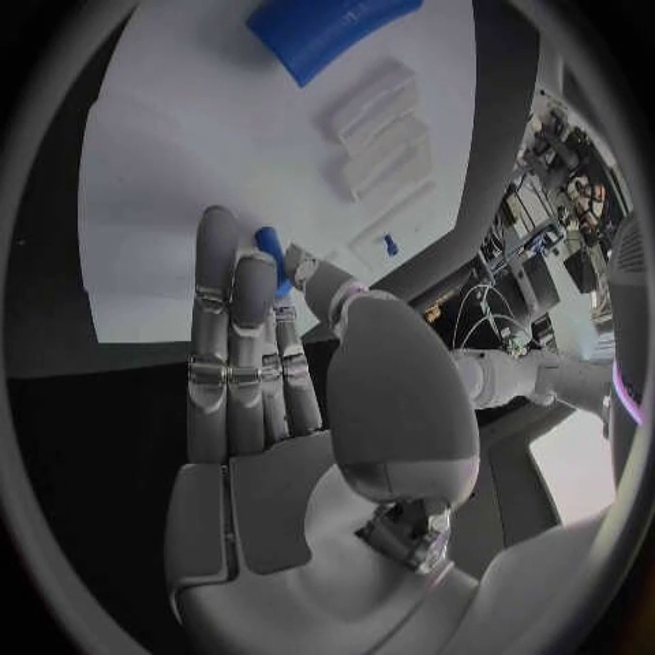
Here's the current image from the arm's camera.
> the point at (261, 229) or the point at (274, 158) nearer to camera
the point at (274, 158)
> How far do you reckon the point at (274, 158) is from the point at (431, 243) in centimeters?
about 31.1 centimeters
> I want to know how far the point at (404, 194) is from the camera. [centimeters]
about 16.0 centimeters
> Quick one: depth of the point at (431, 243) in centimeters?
about 29.5 centimeters
